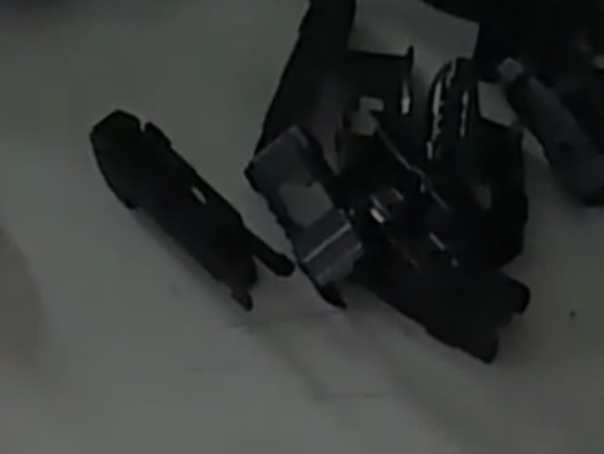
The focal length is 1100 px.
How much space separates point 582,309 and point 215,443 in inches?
4.70

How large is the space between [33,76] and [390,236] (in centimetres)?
13.0

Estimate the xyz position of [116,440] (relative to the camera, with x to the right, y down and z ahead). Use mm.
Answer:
(-51, 59, 299)

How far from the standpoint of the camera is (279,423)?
310mm

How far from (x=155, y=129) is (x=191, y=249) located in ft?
0.13

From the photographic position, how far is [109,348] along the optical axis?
0.31m

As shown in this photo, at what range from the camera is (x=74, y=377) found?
305 mm

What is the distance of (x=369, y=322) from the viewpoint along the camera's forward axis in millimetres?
326

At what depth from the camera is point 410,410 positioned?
31.7 cm

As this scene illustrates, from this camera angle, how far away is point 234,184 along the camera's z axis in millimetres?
332

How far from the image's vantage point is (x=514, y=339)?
33.0 cm

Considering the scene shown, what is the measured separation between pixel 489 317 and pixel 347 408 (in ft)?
0.16

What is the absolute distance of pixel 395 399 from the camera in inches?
12.51

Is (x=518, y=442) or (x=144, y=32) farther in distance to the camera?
(x=144, y=32)

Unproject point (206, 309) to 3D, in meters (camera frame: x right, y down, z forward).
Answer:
(-0.028, 0.024, 0.319)

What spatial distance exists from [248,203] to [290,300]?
0.105 feet

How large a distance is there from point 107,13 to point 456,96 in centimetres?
12.1

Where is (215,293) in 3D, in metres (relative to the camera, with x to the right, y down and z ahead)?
(-0.026, 0.019, 0.321)

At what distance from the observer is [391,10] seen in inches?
15.20
